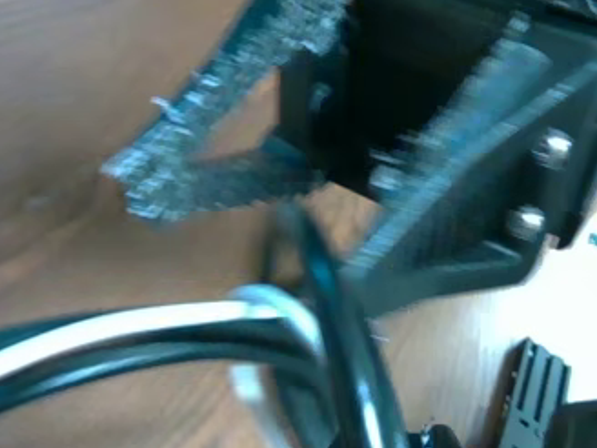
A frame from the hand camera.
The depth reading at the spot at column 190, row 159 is 13.3 cm.
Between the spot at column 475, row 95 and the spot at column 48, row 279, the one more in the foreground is the spot at column 475, row 95.
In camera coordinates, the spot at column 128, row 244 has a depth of 51.5 cm.
